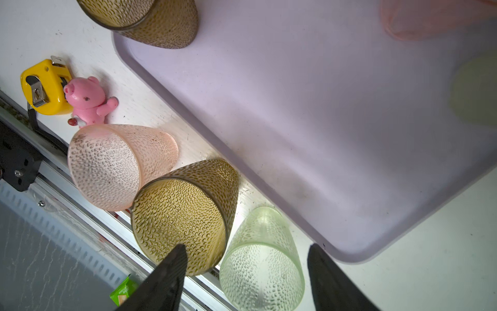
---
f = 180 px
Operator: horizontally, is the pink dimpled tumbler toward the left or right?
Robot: right
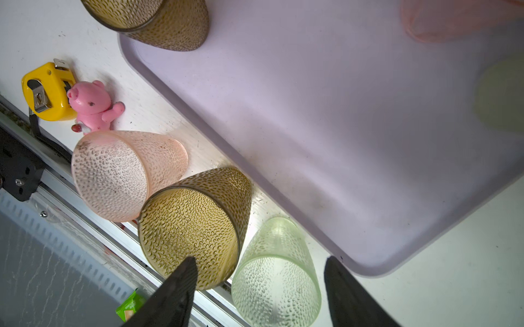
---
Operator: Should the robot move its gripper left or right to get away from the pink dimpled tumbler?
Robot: left
